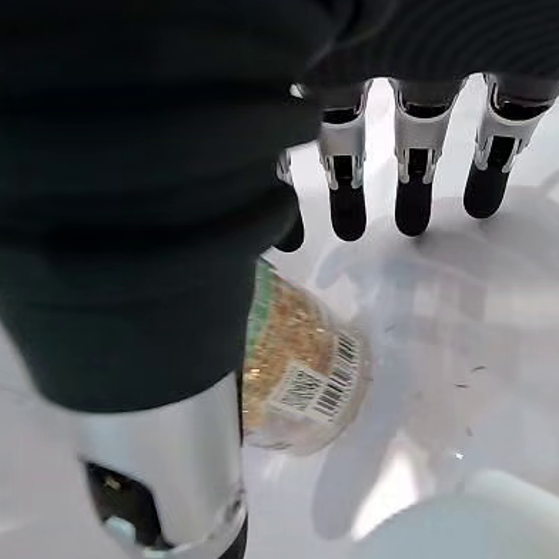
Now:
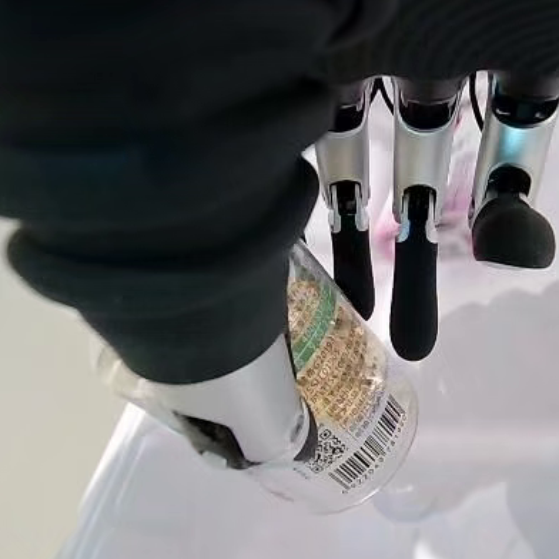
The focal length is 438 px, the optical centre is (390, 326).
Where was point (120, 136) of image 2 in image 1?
on the gripper
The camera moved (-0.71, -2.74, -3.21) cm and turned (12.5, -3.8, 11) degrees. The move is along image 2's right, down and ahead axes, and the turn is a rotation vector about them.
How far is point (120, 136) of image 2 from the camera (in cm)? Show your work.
Same point in image 1: it moves with the camera, so can't triangulate
Estimated depth ≈ 4.0 cm
